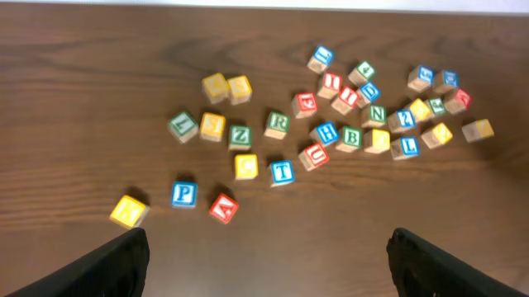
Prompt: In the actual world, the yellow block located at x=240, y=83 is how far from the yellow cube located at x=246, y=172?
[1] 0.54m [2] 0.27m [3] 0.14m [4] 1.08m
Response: 3

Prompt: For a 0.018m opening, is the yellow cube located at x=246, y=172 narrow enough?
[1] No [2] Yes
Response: 1

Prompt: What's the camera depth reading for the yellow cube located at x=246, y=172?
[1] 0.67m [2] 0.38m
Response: 2

